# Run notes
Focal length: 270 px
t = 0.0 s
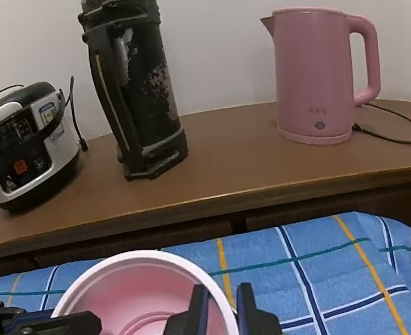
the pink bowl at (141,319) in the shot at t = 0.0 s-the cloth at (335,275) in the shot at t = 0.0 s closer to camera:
pink bowl
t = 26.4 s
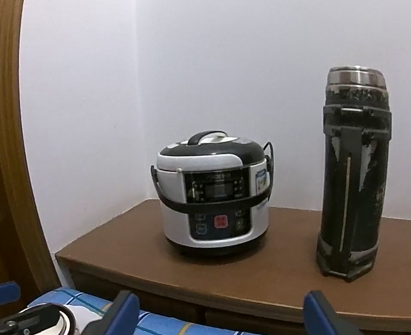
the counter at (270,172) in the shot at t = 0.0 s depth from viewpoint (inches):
13.8
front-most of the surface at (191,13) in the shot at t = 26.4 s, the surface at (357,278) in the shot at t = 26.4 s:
surface at (357,278) in the shot at t = 26.4 s
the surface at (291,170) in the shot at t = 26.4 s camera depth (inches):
26.3
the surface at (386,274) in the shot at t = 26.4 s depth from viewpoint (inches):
13.5
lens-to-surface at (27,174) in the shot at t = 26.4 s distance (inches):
17.9
